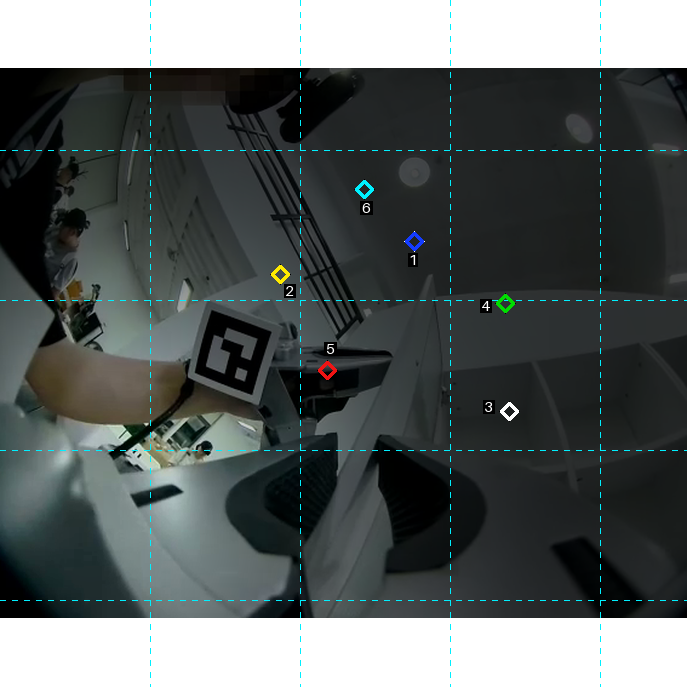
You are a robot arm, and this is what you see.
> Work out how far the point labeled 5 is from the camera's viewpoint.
The camera is 0.17 m from the point labeled 5.
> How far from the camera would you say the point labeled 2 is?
It's 1.54 m away.
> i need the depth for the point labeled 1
Somewhere near 3.91 m.
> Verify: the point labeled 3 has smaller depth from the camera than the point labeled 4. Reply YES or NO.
YES
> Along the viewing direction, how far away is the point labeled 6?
Maybe 3.45 m.
